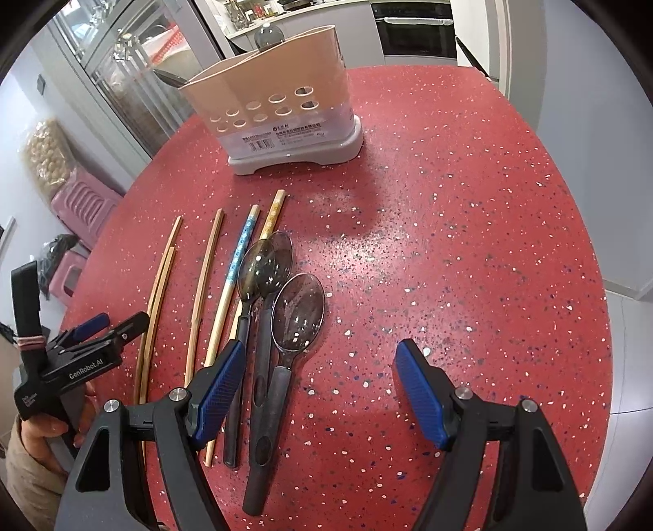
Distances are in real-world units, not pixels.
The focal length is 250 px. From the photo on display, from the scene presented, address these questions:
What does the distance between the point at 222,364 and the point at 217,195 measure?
23.6 cm

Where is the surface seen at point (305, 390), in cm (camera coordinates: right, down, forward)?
(-0.9, 6.7, 14.2)

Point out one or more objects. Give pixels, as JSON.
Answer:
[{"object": "grey wall", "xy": [603, 122]}]

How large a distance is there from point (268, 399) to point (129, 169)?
1.319 metres

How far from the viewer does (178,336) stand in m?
0.188

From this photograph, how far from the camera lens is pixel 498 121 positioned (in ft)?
0.680

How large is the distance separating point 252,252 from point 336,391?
12.3cm

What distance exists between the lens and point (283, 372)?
142 mm

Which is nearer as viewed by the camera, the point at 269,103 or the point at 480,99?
the point at 269,103

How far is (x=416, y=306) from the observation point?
0.480 feet

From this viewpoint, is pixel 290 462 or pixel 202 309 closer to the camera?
pixel 290 462

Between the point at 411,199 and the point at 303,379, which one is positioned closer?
the point at 303,379

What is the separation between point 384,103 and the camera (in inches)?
10.90

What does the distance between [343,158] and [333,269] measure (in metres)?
0.123

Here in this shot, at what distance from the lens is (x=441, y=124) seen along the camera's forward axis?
22.5cm

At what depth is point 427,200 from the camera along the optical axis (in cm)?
18.1

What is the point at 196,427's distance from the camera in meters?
0.061

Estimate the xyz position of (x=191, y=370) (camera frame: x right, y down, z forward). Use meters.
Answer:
(-0.098, 0.070, 0.165)
